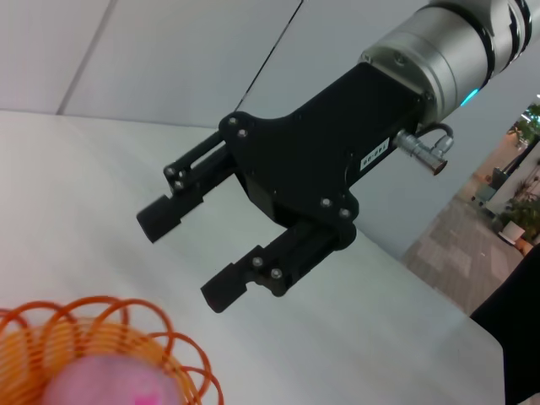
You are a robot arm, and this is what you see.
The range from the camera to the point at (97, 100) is 59 cm.
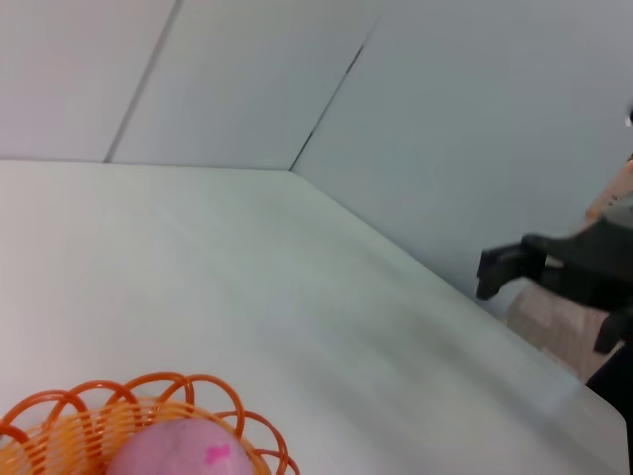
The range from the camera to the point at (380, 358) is 53 cm.
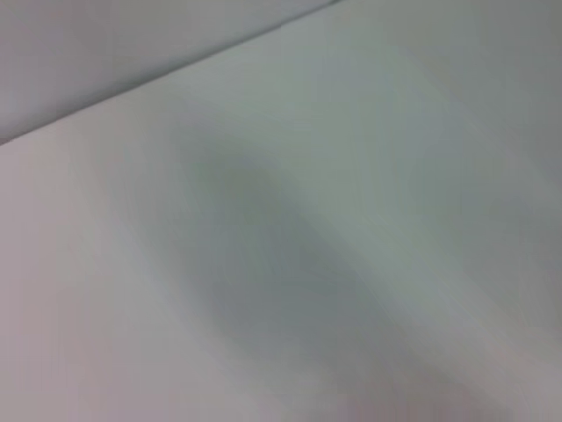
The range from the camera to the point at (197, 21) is 38 cm.
